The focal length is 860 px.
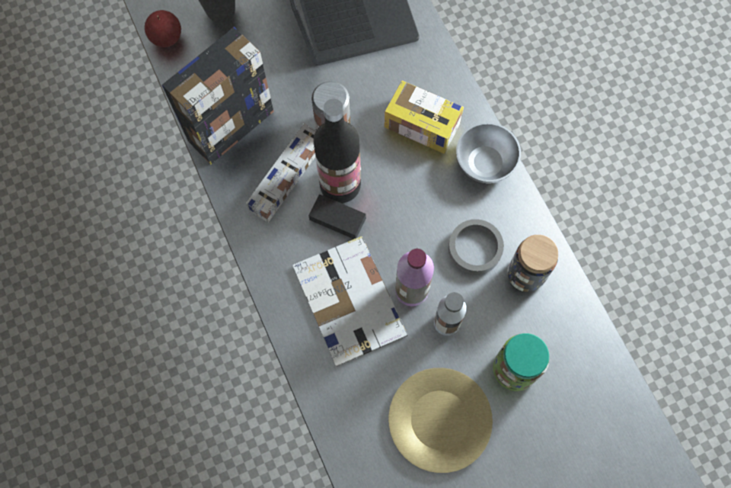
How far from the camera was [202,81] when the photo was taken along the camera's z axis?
1416mm

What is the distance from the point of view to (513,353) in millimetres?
1365

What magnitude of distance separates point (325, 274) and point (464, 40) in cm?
138.4

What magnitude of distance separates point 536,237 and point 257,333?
1143 millimetres

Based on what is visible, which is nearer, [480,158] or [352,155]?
[352,155]

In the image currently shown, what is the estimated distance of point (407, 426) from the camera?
1442 mm

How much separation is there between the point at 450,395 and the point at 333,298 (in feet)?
0.855

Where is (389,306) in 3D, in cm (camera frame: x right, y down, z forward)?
(4.2, 10.8, 150.5)

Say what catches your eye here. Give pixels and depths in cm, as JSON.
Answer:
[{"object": "box", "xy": [283, 174], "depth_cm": 155.6}, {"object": "plate", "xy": [440, 420], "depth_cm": 144.8}]

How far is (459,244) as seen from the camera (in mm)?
1551

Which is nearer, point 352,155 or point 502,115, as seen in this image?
point 352,155

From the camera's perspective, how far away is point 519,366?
135.9 cm

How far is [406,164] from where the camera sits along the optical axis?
1602mm

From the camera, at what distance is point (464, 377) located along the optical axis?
1460mm

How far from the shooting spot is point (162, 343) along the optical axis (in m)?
2.370

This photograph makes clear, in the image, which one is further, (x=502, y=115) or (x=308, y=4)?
(x=502, y=115)

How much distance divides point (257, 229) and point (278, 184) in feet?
0.296

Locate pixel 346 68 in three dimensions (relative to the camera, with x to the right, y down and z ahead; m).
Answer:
(-0.038, -0.339, 1.668)
